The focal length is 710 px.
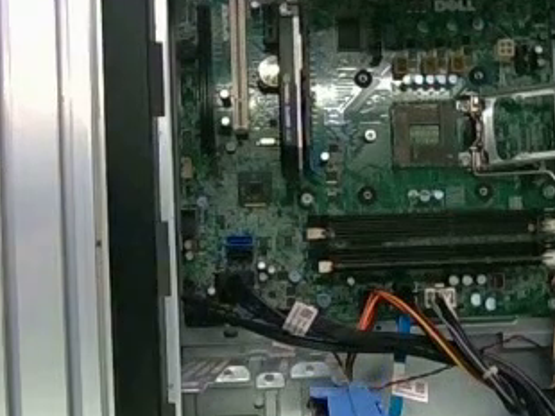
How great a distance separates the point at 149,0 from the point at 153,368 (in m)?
0.154

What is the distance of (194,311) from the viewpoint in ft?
1.410

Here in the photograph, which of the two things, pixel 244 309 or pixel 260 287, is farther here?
pixel 260 287

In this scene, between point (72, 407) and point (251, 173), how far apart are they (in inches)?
7.60

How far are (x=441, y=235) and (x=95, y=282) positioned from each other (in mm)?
227

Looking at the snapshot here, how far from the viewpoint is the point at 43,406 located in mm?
464

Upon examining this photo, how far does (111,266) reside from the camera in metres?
0.297

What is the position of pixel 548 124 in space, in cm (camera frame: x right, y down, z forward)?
(17.6, -5.4, 45.7)

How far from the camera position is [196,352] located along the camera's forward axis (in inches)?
17.93

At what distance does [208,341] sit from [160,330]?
164mm

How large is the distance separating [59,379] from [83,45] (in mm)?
221

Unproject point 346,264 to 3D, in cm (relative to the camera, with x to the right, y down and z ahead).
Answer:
(4.3, 3.6, 44.1)

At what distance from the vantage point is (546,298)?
0.446 metres

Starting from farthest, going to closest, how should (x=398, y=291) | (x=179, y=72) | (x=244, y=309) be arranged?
(x=179, y=72)
(x=398, y=291)
(x=244, y=309)

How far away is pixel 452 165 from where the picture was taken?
0.456 meters

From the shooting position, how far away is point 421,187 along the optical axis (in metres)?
0.456

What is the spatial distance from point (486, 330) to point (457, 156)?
11.4cm

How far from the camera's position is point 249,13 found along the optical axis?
1.539ft

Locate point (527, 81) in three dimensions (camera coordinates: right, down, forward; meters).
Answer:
(0.162, -0.082, 0.462)

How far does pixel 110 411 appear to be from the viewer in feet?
1.529

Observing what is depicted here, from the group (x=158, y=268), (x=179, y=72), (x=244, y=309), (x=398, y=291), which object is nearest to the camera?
(x=158, y=268)

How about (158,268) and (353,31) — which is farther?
(353,31)

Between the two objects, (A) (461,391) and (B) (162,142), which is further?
(A) (461,391)
